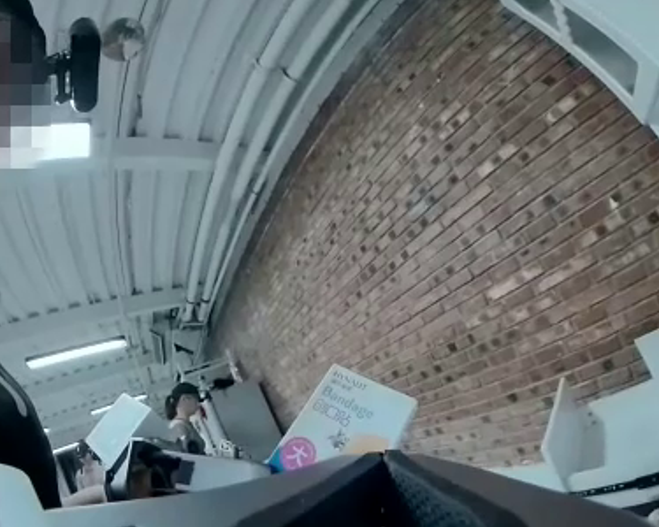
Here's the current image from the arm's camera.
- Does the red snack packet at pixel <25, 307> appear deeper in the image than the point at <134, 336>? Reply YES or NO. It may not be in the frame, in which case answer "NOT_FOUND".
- NOT_FOUND
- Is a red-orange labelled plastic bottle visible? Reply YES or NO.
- NO.
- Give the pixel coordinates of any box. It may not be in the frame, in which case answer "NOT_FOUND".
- <341, 411>
